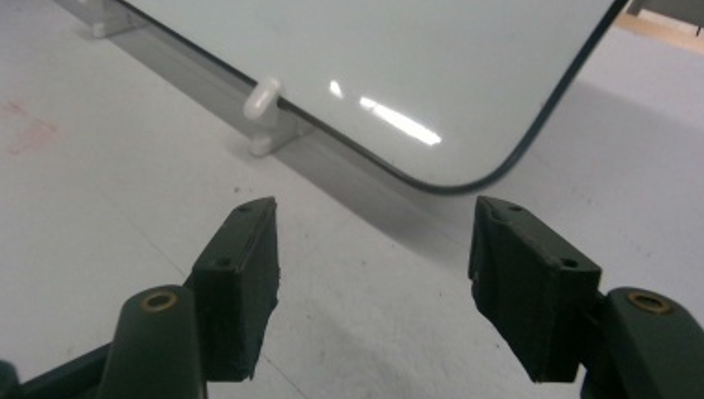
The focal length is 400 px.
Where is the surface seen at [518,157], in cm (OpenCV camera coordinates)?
(6.3, -1.6, 15.4)

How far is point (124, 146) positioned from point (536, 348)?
0.684 ft

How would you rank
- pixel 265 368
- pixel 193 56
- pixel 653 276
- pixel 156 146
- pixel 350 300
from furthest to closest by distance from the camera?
1. pixel 193 56
2. pixel 156 146
3. pixel 653 276
4. pixel 350 300
5. pixel 265 368

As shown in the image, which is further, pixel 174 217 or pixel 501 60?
pixel 174 217

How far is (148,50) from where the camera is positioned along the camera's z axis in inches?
10.53

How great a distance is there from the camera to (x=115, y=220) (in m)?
0.175

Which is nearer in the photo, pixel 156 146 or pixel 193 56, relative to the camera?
pixel 156 146

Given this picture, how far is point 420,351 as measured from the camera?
0.148 metres

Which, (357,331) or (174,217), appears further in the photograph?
(174,217)

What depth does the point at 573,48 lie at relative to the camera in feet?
0.492

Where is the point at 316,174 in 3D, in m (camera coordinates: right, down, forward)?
(-0.018, -0.013, 0.204)

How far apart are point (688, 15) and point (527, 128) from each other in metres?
1.885

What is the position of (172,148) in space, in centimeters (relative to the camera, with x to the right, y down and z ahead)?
(-9.4, -2.7, 20.7)

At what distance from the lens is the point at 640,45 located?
33.5cm

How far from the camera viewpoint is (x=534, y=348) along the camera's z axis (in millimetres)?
77

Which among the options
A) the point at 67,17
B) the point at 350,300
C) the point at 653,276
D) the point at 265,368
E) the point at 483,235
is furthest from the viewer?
the point at 67,17

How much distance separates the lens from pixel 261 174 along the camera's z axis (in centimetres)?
20.1

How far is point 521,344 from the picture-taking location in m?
0.081

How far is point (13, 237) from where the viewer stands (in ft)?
0.538

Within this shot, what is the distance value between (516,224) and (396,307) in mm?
85

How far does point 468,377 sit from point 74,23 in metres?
0.338

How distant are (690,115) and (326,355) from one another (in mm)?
286

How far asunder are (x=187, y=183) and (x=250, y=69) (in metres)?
0.065
